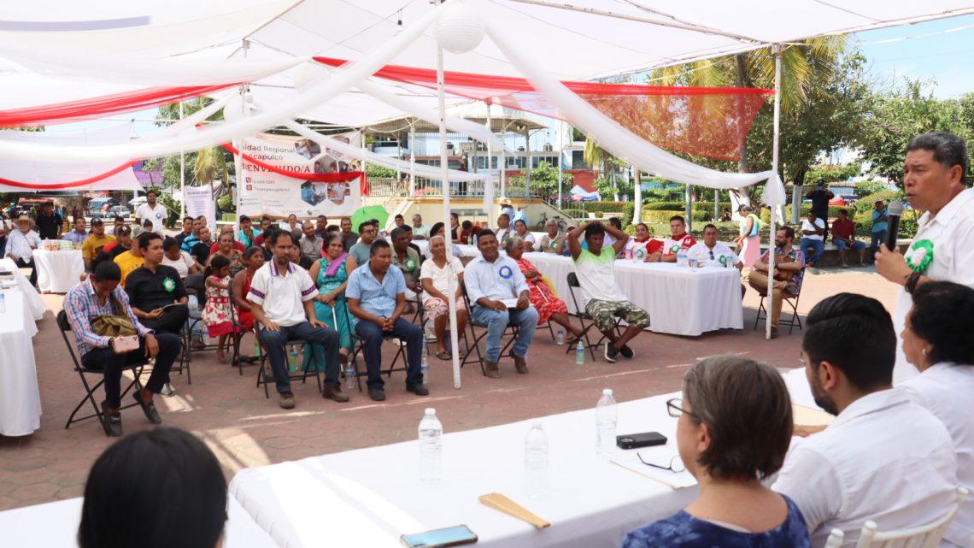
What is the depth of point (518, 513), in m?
2.188
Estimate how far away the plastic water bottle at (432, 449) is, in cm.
253.5
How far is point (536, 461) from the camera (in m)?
2.459
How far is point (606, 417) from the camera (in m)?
2.858
